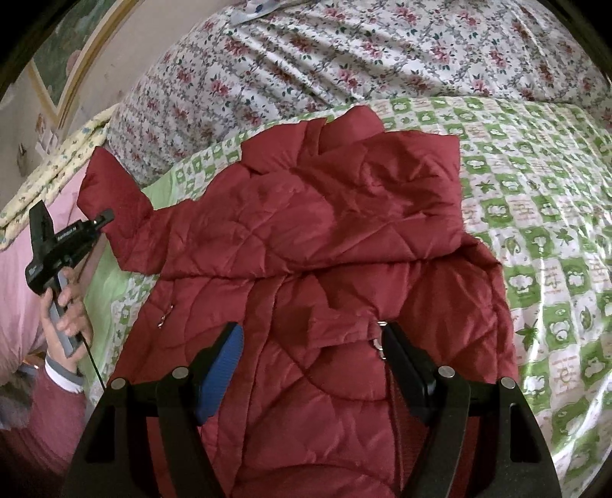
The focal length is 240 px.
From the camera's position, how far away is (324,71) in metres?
0.360

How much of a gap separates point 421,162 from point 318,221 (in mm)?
129

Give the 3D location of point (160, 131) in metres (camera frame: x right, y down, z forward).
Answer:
(-0.427, -0.371, 0.497)

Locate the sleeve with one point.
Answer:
(110, 199)

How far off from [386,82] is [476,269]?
1.412 feet

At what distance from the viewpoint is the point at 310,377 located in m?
0.174

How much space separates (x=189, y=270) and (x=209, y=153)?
15.47 inches

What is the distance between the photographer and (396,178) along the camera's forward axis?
0.757 ft

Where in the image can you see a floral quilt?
[344,57]

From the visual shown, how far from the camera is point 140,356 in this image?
265 mm

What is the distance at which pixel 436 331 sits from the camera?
147mm

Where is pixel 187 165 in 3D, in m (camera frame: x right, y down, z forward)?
(-0.350, -0.276, 0.568)

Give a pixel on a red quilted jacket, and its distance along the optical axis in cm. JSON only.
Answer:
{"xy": [306, 237], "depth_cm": 23.6}

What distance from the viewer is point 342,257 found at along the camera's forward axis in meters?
0.211

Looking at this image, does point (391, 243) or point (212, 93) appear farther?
point (212, 93)

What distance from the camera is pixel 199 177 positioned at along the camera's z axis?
0.565 meters

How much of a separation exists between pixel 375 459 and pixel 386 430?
0.022m

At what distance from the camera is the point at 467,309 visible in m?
0.141

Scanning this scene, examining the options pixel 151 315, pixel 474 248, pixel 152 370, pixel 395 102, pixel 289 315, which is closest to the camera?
pixel 474 248

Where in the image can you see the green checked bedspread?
(536, 214)

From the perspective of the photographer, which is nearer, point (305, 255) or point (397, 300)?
point (397, 300)
